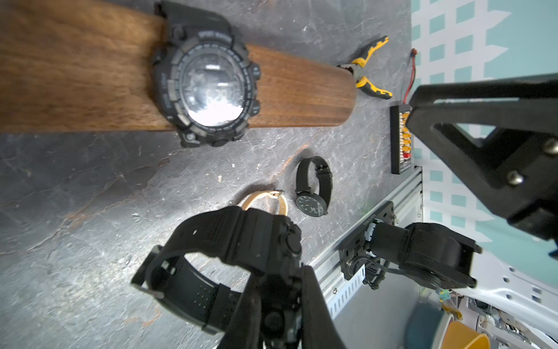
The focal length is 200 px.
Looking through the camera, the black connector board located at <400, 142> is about 42.6cm away.
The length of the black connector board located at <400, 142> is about 13.7cm.
